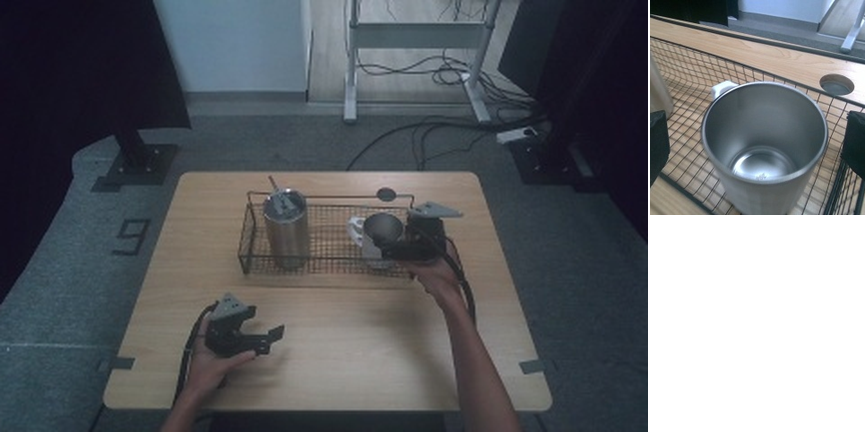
Can you tell me whether the cup at [764, 138] or the surface at [855, 85] is closer to the camera?
cup at [764, 138]
The surface at [762, 17] — depth in mm? Roughly is fine.
1823
The surface at [860, 80] further away than the surface at [672, 147]? Return a boolean.
True
Please determine how far apart the surface at [678, 81] and the cup at [764, 138] are. In mm, please. Roughly is fine.
200
When you look at this picture and think about how far things are from the camera, which would you say is nearer, the surface at [656, 106] or the surface at [678, 81]?
surface at [656, 106]
How far does the surface at [738, 159] lie from the point of view of this shot in mm? Roughly is fine.
221
